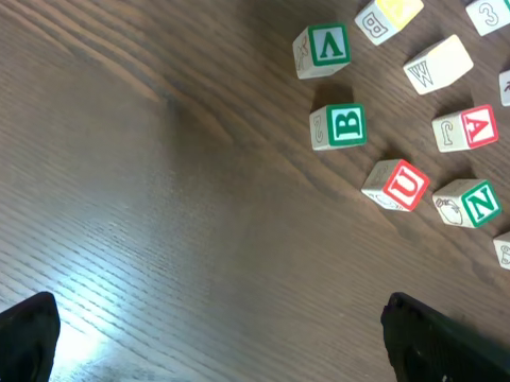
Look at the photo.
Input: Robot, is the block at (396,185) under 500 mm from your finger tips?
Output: Yep.
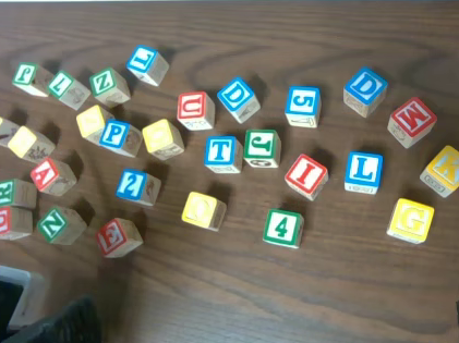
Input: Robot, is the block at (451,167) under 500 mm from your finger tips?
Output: Yep.
